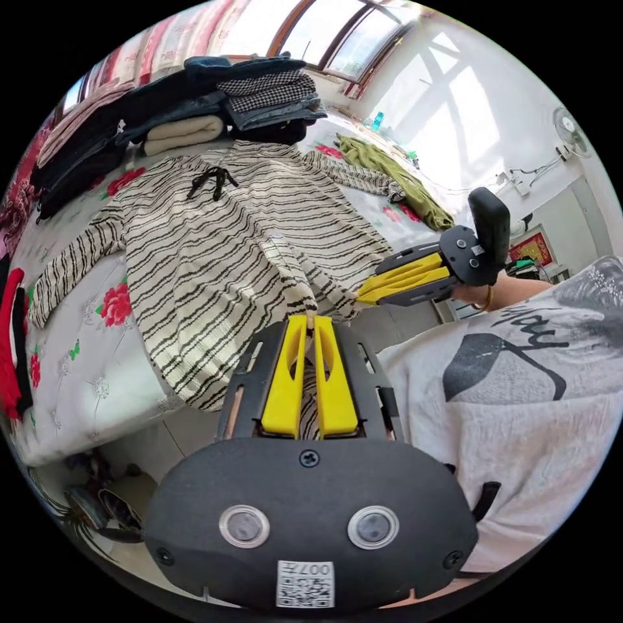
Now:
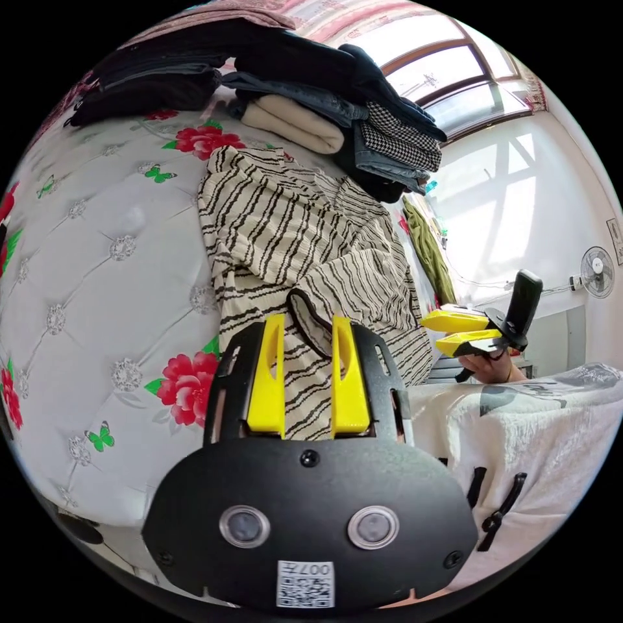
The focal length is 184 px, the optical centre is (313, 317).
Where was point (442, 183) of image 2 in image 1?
[389, 111]
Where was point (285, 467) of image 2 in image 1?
on the gripper
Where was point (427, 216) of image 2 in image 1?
[383, 144]
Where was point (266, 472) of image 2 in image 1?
on the gripper
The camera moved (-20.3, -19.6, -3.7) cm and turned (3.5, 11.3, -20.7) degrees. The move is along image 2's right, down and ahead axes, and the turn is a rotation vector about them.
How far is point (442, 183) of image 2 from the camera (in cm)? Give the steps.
In image 1: (389, 111)
Lens distortion: too large to triangulate
Estimated depth ≈ 133.9 cm
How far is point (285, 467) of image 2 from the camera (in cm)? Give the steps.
In image 1: it moves with the camera, so can't triangulate
Estimated depth ≈ 4.3 cm
